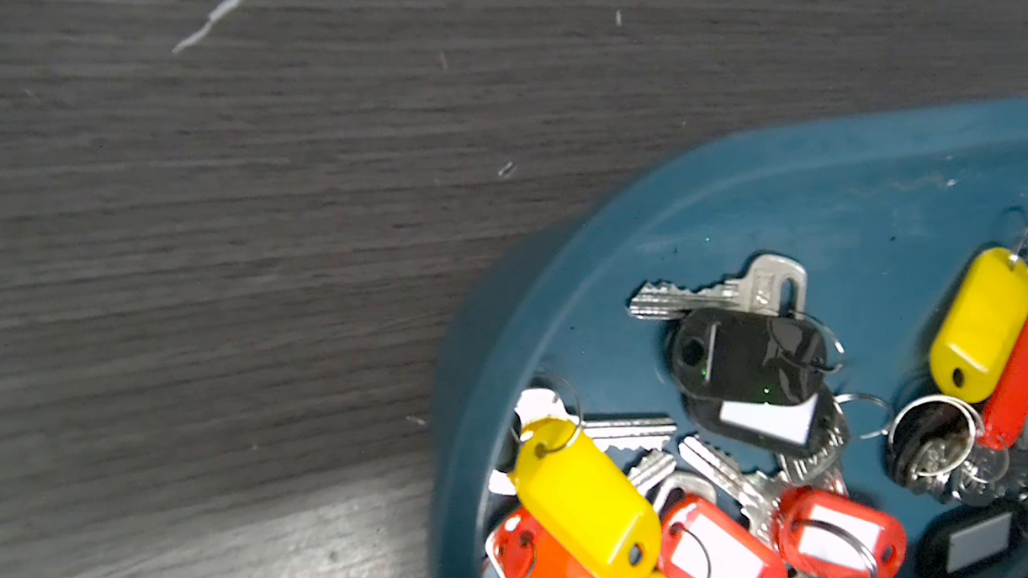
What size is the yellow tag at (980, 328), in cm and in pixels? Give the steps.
Actual span ≈ 4.1 cm
Opposite edges: (949, 394), (1014, 258)
Span in the image = √((1014 − 949)² + (394 − 258)²) = 151 px
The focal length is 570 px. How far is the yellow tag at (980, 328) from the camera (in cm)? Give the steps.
Depth = focal length × actual span / span in the image = 570 × 4.1 / 151 = 15.5 cm
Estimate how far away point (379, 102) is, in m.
0.114
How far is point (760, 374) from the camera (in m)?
0.130
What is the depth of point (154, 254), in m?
0.105
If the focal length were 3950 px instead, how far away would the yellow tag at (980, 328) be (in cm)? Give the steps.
Depth = focal length × actual span / span in the image = 3950 × 4.1 / 151 = 107.3 cm
